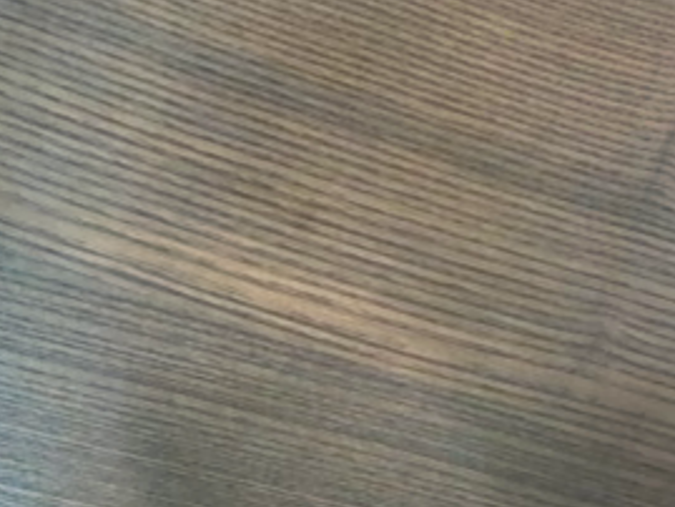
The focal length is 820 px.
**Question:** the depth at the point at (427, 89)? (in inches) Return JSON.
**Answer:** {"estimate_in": 7.5}

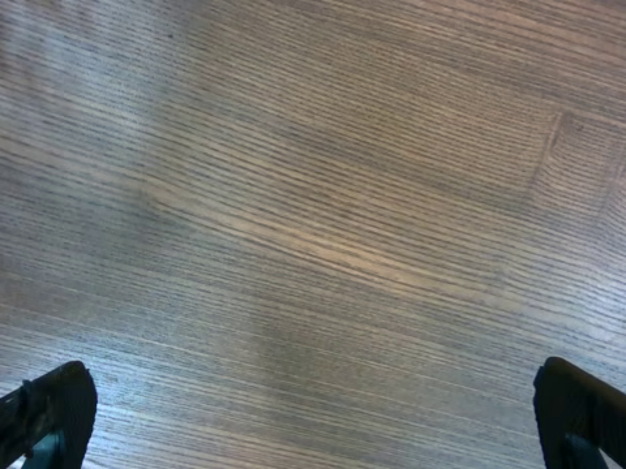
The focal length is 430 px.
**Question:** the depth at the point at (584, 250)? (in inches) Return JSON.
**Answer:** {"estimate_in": 7.7}

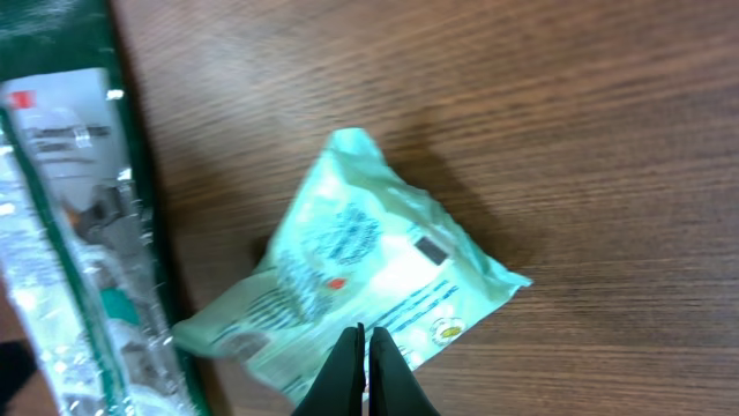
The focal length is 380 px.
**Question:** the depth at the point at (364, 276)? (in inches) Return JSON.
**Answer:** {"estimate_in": 4.9}

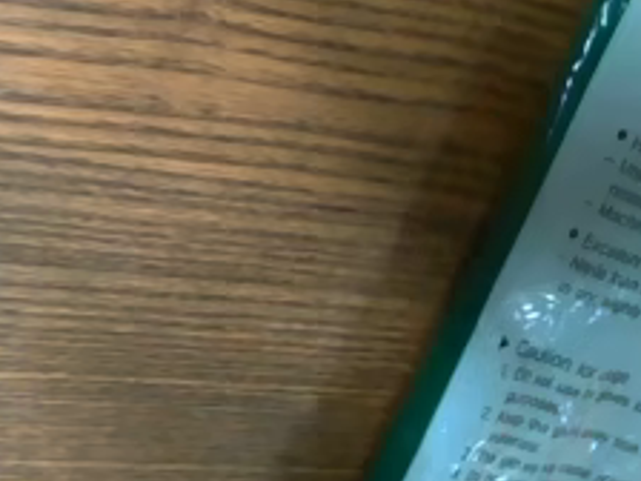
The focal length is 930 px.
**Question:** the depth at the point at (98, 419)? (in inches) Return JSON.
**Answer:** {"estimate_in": 5.5}

